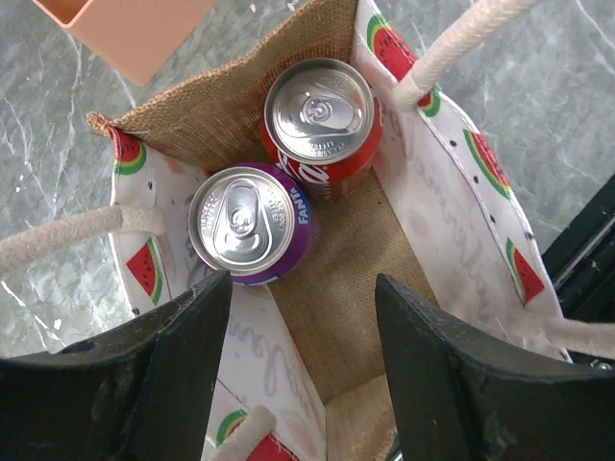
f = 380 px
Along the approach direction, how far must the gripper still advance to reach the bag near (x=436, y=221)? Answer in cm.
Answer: 7.1 cm
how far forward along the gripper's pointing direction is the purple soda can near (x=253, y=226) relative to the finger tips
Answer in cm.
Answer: 3.9 cm
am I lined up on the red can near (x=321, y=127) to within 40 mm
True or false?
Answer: true
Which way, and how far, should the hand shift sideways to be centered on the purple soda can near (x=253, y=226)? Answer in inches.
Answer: left: 1.1 in
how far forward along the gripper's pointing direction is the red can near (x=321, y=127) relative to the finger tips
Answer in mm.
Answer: 76 mm
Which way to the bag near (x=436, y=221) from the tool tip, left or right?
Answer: right
